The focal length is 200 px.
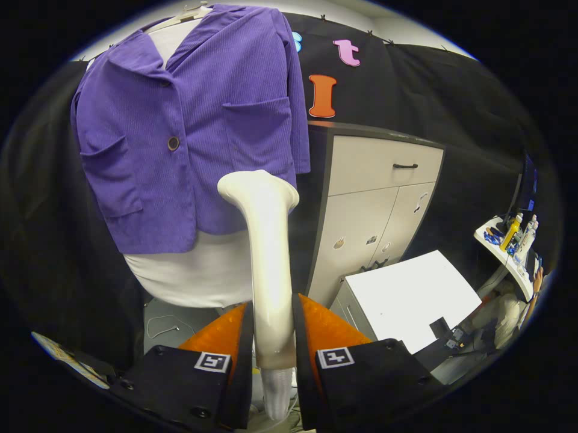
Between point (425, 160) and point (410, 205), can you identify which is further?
point (410, 205)

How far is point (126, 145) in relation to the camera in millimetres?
216

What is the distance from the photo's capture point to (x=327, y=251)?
53.9 centimetres

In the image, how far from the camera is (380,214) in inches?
21.71

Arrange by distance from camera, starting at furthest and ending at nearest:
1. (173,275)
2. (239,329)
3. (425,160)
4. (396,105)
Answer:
(396,105), (425,160), (173,275), (239,329)

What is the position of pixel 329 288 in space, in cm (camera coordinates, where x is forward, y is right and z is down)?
(70.6, 15.9, 31.6)

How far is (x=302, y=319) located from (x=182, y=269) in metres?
0.342

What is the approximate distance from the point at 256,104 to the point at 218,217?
0.212 metres

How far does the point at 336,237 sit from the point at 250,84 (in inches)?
17.85

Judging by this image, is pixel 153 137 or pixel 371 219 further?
pixel 371 219

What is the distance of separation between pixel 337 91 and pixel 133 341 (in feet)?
6.984

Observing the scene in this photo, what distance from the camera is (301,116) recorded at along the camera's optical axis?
34.3cm

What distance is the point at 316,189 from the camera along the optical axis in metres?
0.425

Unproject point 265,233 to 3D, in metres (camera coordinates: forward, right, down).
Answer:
(0.150, -0.018, 0.015)

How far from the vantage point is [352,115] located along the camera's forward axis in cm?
99.6

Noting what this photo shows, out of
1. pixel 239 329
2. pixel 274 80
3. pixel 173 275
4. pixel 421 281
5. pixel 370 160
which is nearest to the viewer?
pixel 239 329

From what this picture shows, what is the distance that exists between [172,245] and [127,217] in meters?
0.108

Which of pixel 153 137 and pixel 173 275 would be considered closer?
pixel 153 137

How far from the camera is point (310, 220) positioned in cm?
47.9

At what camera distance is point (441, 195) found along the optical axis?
105.8cm

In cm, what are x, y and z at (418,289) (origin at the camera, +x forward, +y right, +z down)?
(55.7, 47.8, 29.5)

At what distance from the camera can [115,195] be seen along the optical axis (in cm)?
23.9

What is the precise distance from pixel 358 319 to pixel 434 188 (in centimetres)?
63.0
